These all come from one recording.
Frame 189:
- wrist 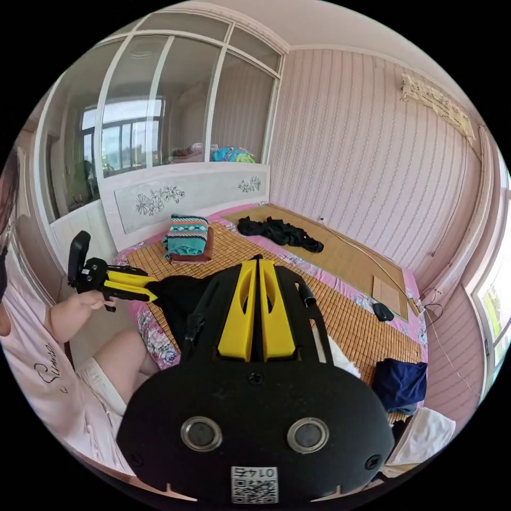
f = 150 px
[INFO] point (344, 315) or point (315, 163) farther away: Point (315, 163)
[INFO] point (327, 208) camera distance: 1.57 metres
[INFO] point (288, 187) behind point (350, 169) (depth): 0.52 metres
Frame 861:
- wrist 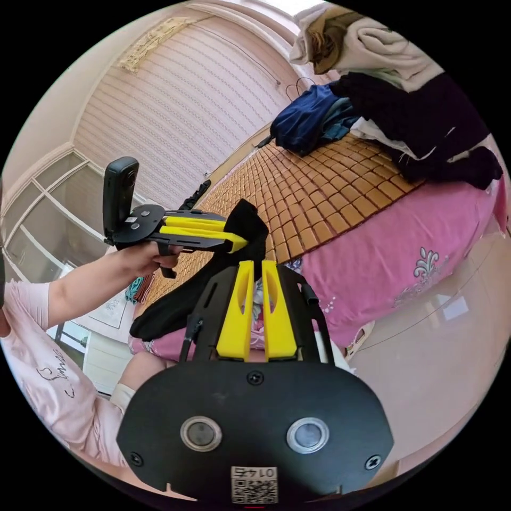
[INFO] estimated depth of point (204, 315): 0.07 metres
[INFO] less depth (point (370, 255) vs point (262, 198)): Point (370, 255)
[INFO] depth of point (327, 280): 0.17 metres
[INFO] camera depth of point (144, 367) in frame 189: 0.38 metres
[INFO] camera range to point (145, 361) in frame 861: 0.44 metres
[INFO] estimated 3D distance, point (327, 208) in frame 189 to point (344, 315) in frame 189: 1.29 metres
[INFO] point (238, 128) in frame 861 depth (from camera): 1.27 metres
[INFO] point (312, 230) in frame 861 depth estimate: 0.21 metres
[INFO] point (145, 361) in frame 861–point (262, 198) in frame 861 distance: 0.76 metres
